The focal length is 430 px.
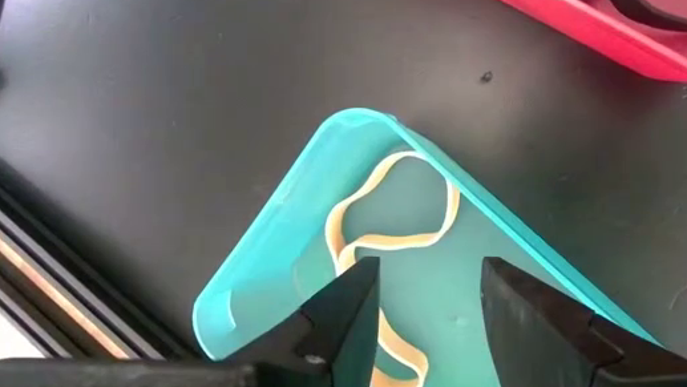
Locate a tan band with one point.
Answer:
(395,212)

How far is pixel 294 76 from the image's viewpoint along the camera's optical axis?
0.754 ft

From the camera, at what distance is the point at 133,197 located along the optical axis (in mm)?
289

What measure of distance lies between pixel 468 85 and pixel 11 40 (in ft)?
1.017

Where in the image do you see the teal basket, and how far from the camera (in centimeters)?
(255, 285), 21.5 centimeters

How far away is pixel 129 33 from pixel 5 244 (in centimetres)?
19.5

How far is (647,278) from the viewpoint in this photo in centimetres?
17.5

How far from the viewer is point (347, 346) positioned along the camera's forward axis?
69 mm

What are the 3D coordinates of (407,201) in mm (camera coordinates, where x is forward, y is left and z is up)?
(211, -32, -4)

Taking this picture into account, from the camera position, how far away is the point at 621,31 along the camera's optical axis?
0.112 m

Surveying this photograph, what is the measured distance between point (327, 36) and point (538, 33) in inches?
3.95

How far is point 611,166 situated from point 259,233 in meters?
0.151

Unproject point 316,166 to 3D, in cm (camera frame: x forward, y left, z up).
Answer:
(16.8, 1.0, 1.0)

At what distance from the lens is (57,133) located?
0.307 metres

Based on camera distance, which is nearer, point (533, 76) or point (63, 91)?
point (533, 76)

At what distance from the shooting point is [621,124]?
0.171 metres

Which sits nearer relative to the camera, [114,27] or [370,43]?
[370,43]

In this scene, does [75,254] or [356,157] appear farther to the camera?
[75,254]

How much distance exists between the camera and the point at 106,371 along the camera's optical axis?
36 millimetres
